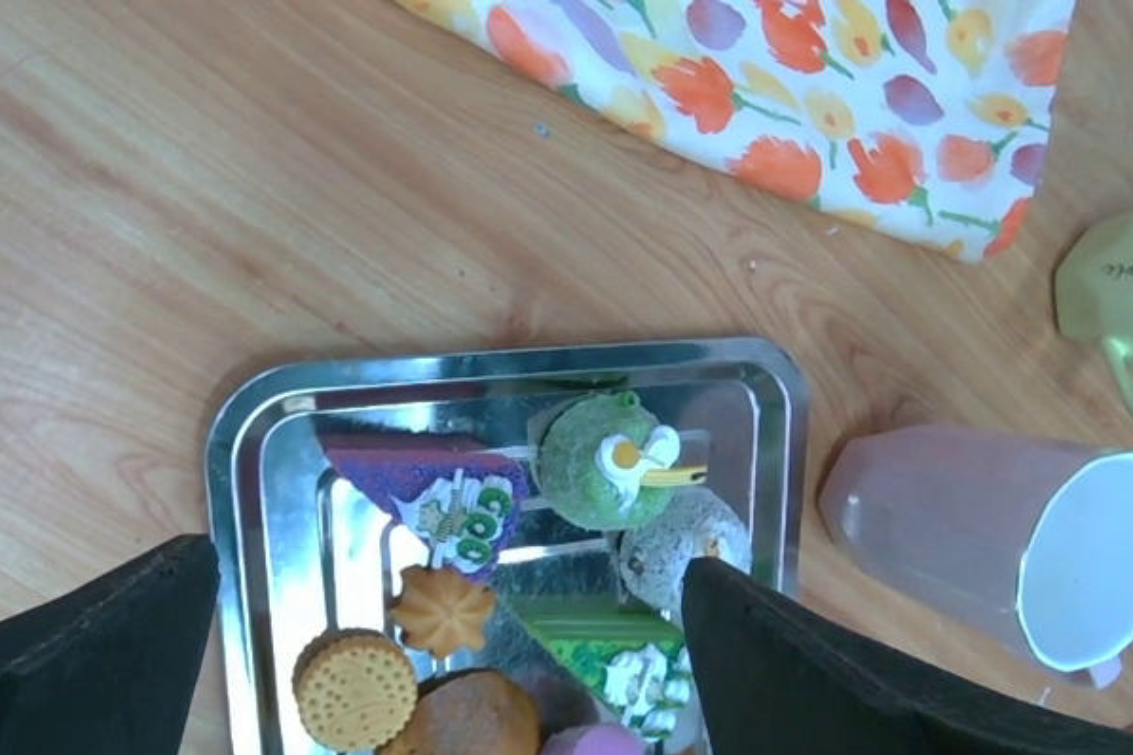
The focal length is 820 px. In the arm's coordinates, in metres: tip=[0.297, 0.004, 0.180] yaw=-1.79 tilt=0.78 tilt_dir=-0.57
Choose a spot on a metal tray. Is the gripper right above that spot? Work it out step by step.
Metal tray: pixel (315, 551)
Spot straight below the gripper: (306, 446)
Offset right in the image: about 0.004 m
Offset up in the image: about -0.041 m
Image right, in the arm's axes = (cos(yaw), sin(yaw)) = (cos(-1.79), sin(-1.79)) = (-0.217, -0.976)
Image up, in the arm's axes = (-sin(yaw), cos(yaw)) = (0.976, -0.217)
Move = offset right * image right + offset up * image up = 0.004 * (-0.217, -0.976) + (-0.041) * (0.976, -0.217) = (-0.041, 0.005) m
Goal = tip + move = (0.297, 0.004) + (-0.041, 0.005) = (0.256, 0.009) m
Length of the move = sqrt((-0.041)^2 + 0.005^2) = 0.041 m
Lined up (within 0.02 m)? 0.041 >= 0.02, so no
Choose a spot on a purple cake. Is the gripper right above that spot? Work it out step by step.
Purple cake: pixel (445, 484)
Spot straight below the gripper: (306, 446)
Offset right in the image: about 0.043 m
Offset up in the image: about -0.010 m
Image right, in the arm's axes = (cos(yaw), sin(yaw)) = (cos(-1.79), sin(-1.79)) = (-0.217, -0.976)
Image up, in the arm's axes = (-sin(yaw), cos(yaw)) = (0.976, -0.217)
Move = offset right * image right + offset up * image up = 0.043 * (-0.217, -0.976) + (-0.010) * (0.976, -0.217) = (-0.019, -0.040) m
Goal = tip + move = (0.297, 0.004) + (-0.019, -0.040) = (0.278, -0.036) m
Length of the move = sqrt((-0.019)^2 + (-0.040)^2) = 0.044 m
Lined up (within 0.02 m)? 0.044 >= 0.02, so no
